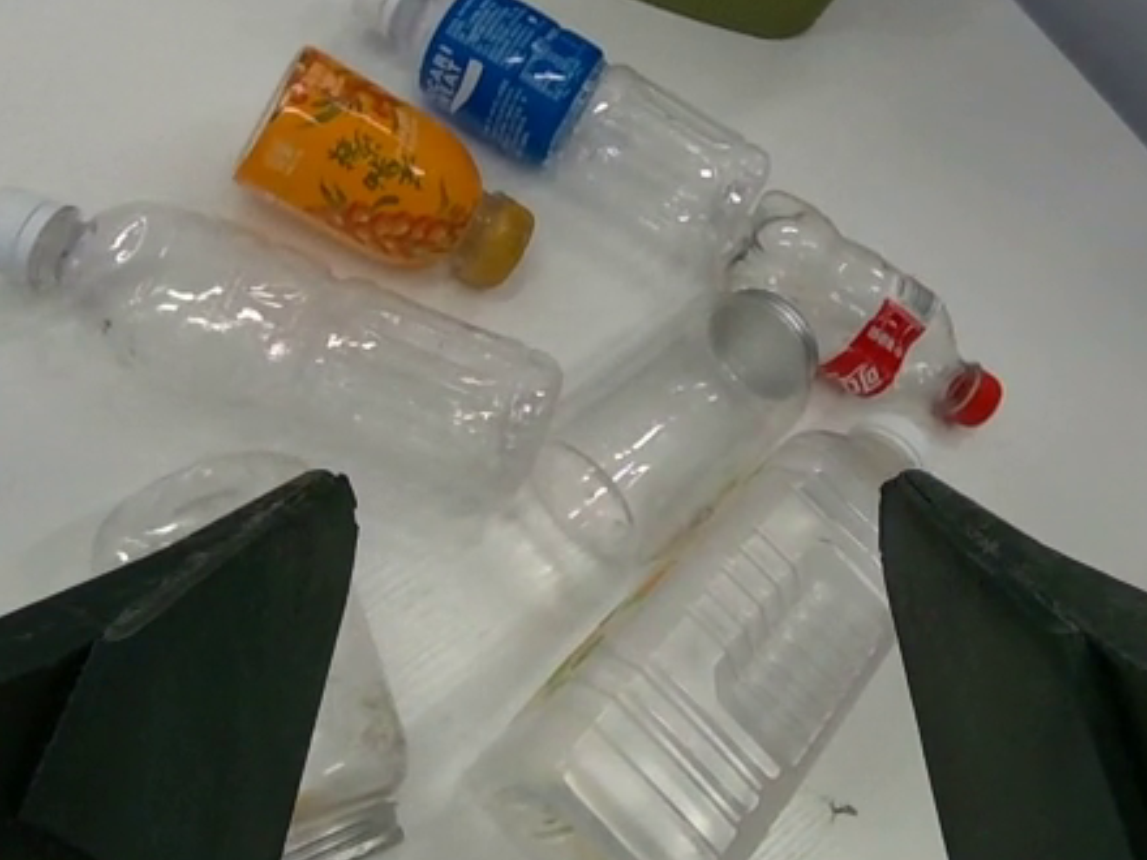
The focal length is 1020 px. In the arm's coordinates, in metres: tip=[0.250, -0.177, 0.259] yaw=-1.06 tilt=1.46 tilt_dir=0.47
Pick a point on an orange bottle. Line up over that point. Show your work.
Orange bottle: pixel (363, 165)
Spot straight below the gripper: (388, 760)
Error right in the picture ~ -0.043 m
Error up in the picture ~ 0.212 m
Picture right, in the arm's axes = (cos(yaw), sin(yaw)) = (cos(-1.06), sin(-1.06)) = (0.489, -0.872)
Picture up, in the arm's axes = (-sin(yaw), cos(yaw)) = (0.872, 0.489)
Move = error right * picture right + error up * picture up = -0.043 * (0.489, -0.872) + 0.212 * (0.872, 0.489) = (0.164, 0.141) m
New position = tip + move = (0.250, -0.177) + (0.164, 0.141) = (0.414, -0.036) m
Length of the move = sqrt(0.164**2 + 0.141**2) = 0.216 m
Lined up to begin with (within 0.02 m)? 0.216 >= 0.02, so no
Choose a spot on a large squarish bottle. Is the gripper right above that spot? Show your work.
Large squarish bottle: pixel (725, 678)
Spot straight below the gripper: (388, 760)
Error right in the picture ~ 0.100 m
Error up in the picture ~ 0.025 m
Picture right, in the arm's axes = (cos(yaw), sin(yaw)) = (cos(-1.06), sin(-1.06)) = (0.489, -0.872)
Picture up, in the arm's axes = (-sin(yaw), cos(yaw)) = (0.872, 0.489)
Move = error right * picture right + error up * picture up = 0.100 * (0.489, -0.872) + 0.025 * (0.872, 0.489) = (0.071, -0.075) m
New position = tip + move = (0.250, -0.177) + (0.071, -0.075) = (0.321, -0.252) m
Length of the move = sqrt(0.071**2 + (-0.075)**2) = 0.103 m
Lined up (within 0.02 m)? 0.103 >= 0.02, so no
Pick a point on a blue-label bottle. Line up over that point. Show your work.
Blue-label bottle: pixel (561, 108)
Spot straight below the gripper: (388, 760)
Error right in the picture ~ 0.037 m
Error up in the picture ~ 0.281 m
Picture right, in the arm's axes = (cos(yaw), sin(yaw)) = (cos(-1.06), sin(-1.06)) = (0.489, -0.872)
Picture up, in the arm's axes = (-sin(yaw), cos(yaw)) = (0.872, 0.489)
Move = error right * picture right + error up * picture up = 0.037 * (0.489, -0.872) + 0.281 * (0.872, 0.489) = (0.263, 0.105) m
New position = tip + move = (0.250, -0.177) + (0.263, 0.105) = (0.513, -0.072) m
Length of the move = sqrt(0.263**2 + 0.105**2) = 0.283 m
Lined up to begin with (within 0.02 m)? 0.283 >= 0.02, so no
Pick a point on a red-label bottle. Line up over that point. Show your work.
Red-label bottle: pixel (871, 327)
Spot straight below the gripper: (388, 760)
Error right in the picture ~ 0.194 m
Error up in the picture ~ 0.203 m
Picture right, in the arm's axes = (cos(yaw), sin(yaw)) = (cos(-1.06), sin(-1.06)) = (0.489, -0.872)
Picture up, in the arm's axes = (-sin(yaw), cos(yaw)) = (0.872, 0.489)
Move = error right * picture right + error up * picture up = 0.194 * (0.489, -0.872) + 0.203 * (0.872, 0.489) = (0.272, -0.070) m
New position = tip + move = (0.250, -0.177) + (0.272, -0.070) = (0.522, -0.247) m
Length of the move = sqrt(0.272**2 + (-0.070)**2) = 0.281 m
Lined up to begin with (within 0.02 m)? 0.281 >= 0.02, so no
